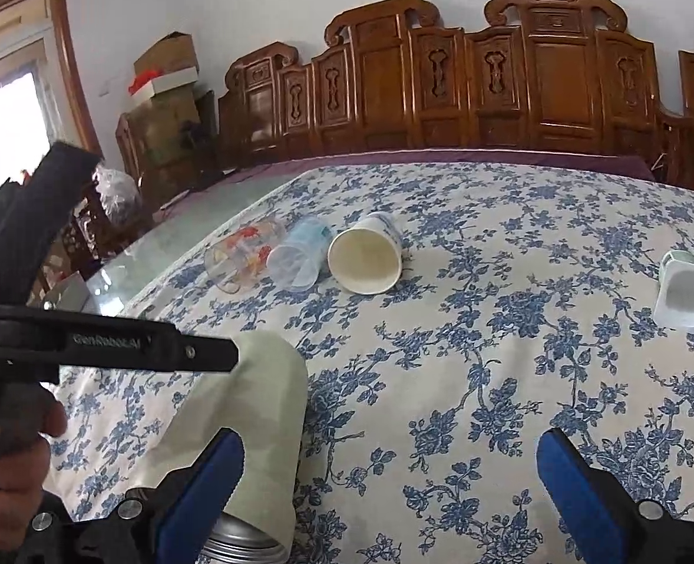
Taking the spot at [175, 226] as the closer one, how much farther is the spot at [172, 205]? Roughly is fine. About 0.74 meters further away.
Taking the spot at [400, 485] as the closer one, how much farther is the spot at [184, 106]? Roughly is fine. About 1.62 meters further away.
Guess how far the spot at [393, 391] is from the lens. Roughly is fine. Its depth is about 0.25 meters.
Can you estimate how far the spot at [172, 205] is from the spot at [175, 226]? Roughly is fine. Around 0.88 meters, point to point.
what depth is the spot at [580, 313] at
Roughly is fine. It's about 0.27 meters away.
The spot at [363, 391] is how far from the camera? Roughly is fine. The camera is 0.26 meters from the spot at [363, 391].
